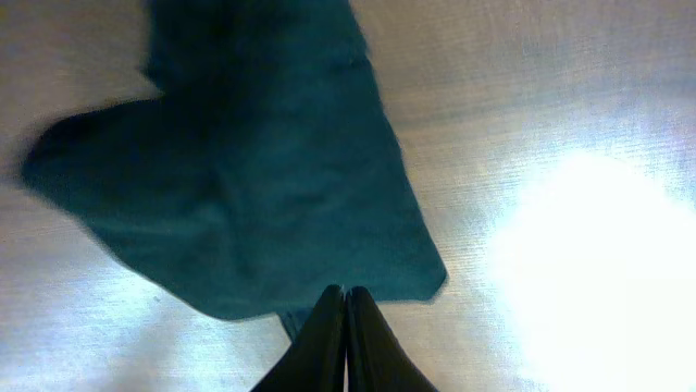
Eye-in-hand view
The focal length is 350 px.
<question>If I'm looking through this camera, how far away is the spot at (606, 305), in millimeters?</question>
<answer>229 mm</answer>
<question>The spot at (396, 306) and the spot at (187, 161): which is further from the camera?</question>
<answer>the spot at (396, 306)</answer>
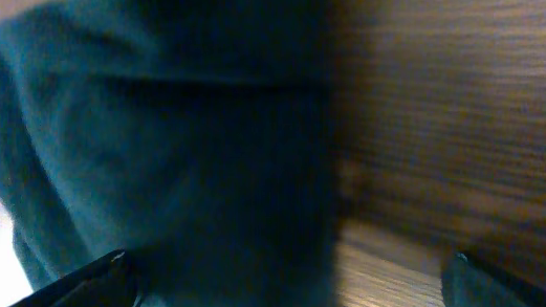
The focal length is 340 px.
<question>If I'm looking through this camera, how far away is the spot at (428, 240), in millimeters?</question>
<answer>98 mm</answer>
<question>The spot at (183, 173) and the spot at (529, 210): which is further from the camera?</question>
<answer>the spot at (183, 173)</answer>
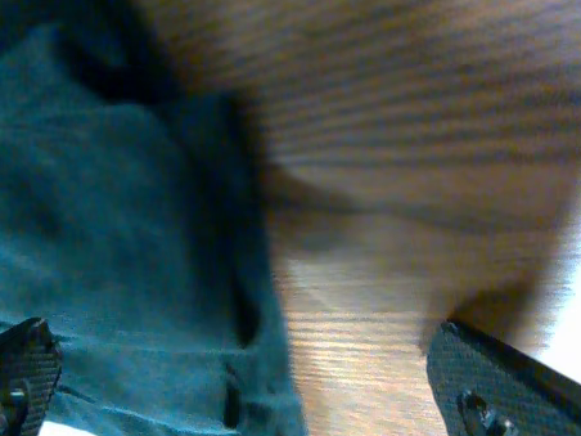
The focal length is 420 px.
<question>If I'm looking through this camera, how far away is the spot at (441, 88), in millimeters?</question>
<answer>78 mm</answer>
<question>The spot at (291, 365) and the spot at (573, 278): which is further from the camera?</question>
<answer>the spot at (291, 365)</answer>
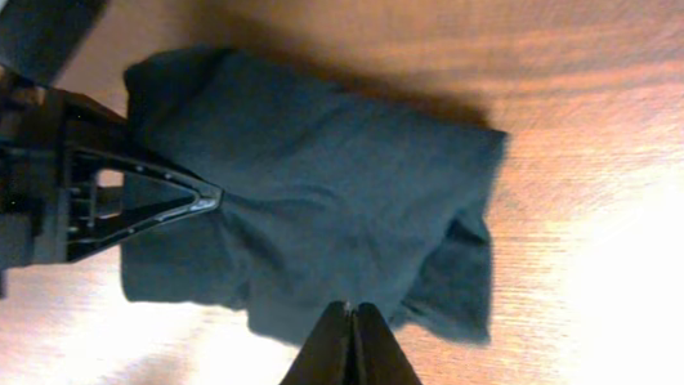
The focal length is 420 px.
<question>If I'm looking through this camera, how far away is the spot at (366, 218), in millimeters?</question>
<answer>230 mm</answer>
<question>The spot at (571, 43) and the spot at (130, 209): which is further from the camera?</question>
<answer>the spot at (130, 209)</answer>
